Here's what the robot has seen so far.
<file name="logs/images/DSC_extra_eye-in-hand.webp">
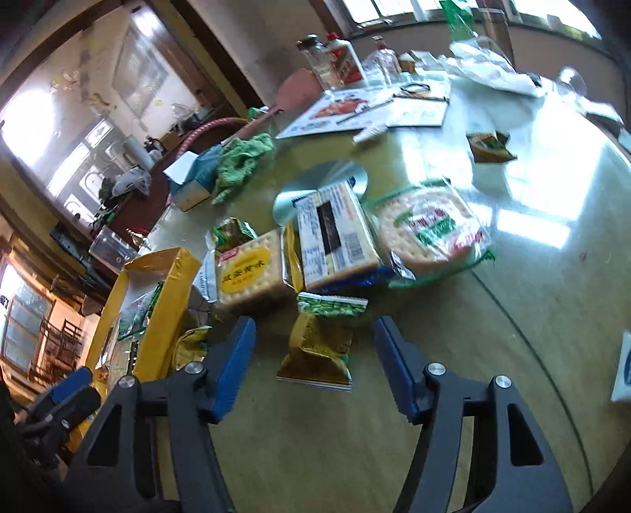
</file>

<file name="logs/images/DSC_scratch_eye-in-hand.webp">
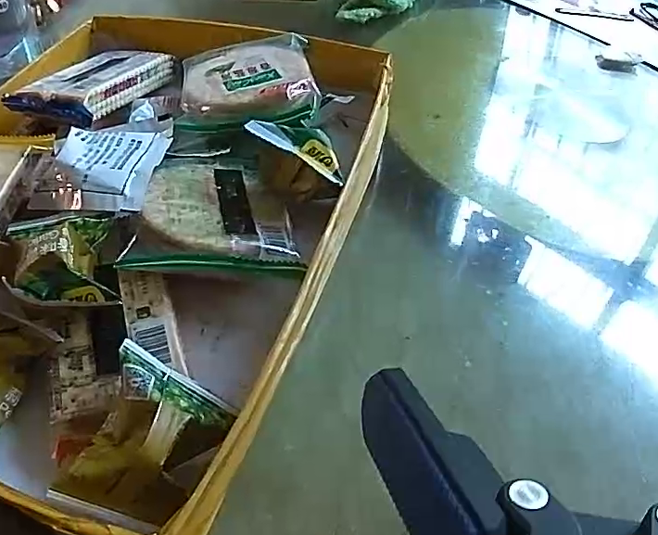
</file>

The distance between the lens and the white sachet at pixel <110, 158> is 24.8 cm.
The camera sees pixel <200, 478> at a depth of 17.7 cm.
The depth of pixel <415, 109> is 39.3 cm.
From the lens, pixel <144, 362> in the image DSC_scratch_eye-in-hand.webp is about 19.3 cm away.
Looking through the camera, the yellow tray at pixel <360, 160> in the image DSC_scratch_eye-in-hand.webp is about 27.9 cm away.
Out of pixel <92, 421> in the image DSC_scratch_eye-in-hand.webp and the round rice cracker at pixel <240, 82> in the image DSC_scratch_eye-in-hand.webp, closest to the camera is pixel <92, 421> in the image DSC_scratch_eye-in-hand.webp.
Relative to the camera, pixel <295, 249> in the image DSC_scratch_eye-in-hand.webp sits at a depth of 25.4 cm.
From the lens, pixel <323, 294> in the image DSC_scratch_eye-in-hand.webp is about 30.9 cm away.
